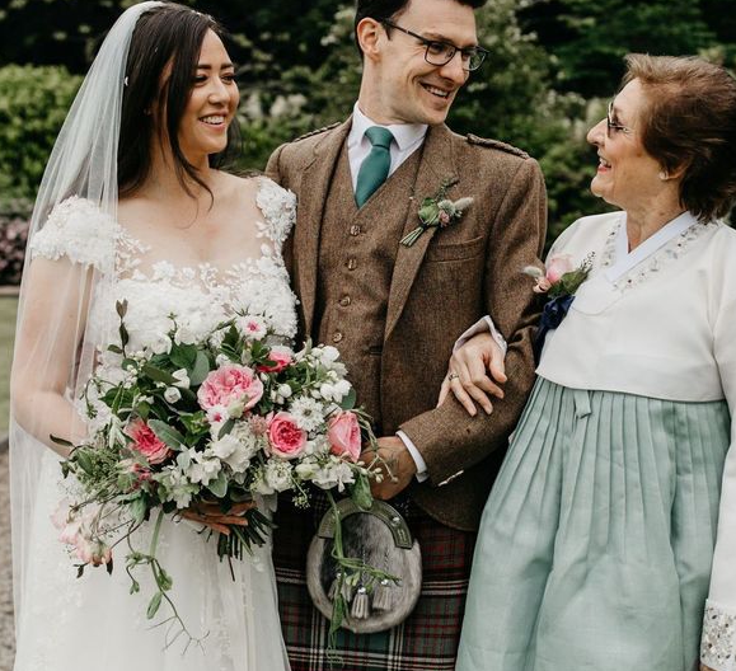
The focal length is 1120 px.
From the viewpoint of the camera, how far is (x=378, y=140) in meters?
2.67

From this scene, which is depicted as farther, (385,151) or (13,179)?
(13,179)

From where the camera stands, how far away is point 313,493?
2.67 meters

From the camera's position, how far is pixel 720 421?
2336mm

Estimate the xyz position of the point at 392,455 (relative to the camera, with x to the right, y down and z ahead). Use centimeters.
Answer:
(5, 26, 244)

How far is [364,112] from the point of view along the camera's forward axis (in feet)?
8.96

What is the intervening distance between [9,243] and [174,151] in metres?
9.86

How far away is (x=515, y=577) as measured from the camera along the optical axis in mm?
2383

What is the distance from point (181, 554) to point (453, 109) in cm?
520

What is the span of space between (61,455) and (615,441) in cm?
122

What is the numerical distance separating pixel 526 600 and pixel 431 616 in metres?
0.34

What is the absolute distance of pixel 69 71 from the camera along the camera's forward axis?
15931 mm

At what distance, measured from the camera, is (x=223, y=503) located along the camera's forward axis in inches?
88.6

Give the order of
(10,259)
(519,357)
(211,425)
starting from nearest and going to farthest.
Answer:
(211,425) < (519,357) < (10,259)

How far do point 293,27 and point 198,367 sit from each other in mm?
10422

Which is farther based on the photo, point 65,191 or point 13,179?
point 13,179

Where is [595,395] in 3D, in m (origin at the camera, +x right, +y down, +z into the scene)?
(0.48, 0.13, 2.37)

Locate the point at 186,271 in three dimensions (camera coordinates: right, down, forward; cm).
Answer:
(-42, -15, 257)

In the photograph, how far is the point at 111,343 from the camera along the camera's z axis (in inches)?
90.1

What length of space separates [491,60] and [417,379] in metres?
5.27

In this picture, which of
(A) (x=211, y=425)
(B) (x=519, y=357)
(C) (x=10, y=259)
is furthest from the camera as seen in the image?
(C) (x=10, y=259)

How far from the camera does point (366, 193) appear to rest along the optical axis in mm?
2654

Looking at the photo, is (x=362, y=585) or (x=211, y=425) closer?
(x=211, y=425)
